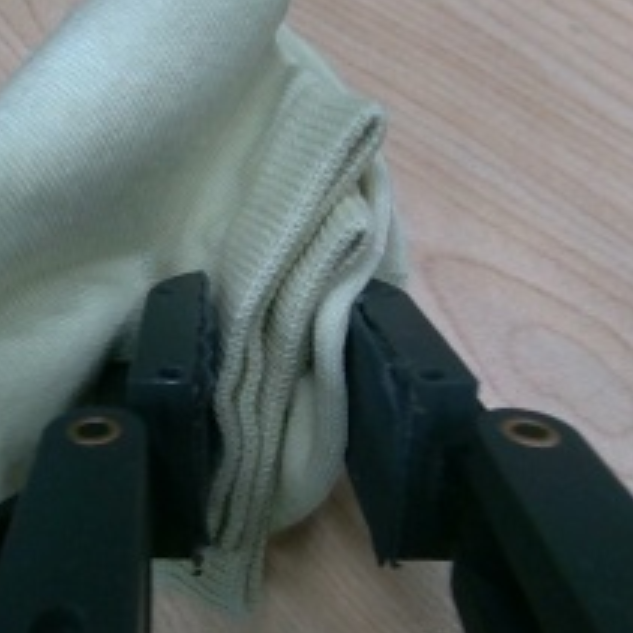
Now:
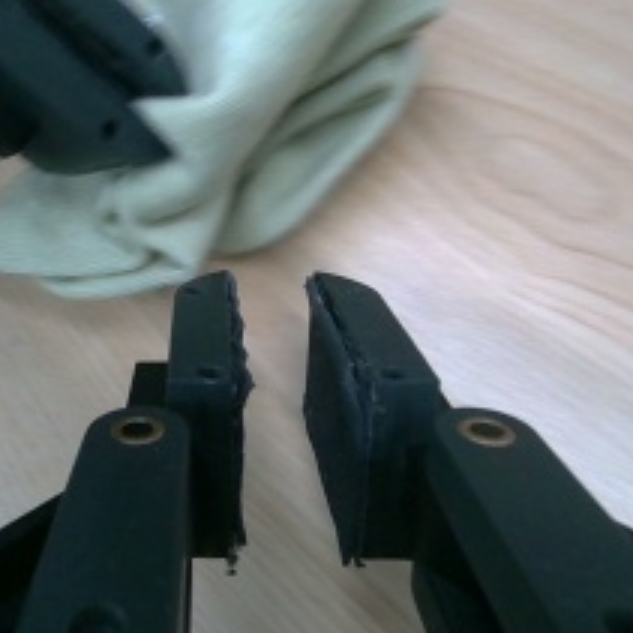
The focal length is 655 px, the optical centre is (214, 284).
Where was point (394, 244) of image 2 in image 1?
hidden
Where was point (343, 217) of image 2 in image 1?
hidden
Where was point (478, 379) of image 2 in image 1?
hidden
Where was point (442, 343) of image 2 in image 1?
hidden
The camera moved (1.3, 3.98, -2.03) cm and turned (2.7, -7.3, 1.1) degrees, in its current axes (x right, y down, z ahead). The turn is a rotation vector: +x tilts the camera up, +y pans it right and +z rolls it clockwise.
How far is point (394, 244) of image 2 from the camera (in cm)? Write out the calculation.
Same point in image 1: hidden, so can't triangulate
Depth: about 12.4 cm
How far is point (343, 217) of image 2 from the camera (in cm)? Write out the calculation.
Same point in image 1: hidden, so can't triangulate
Depth: about 12.9 cm
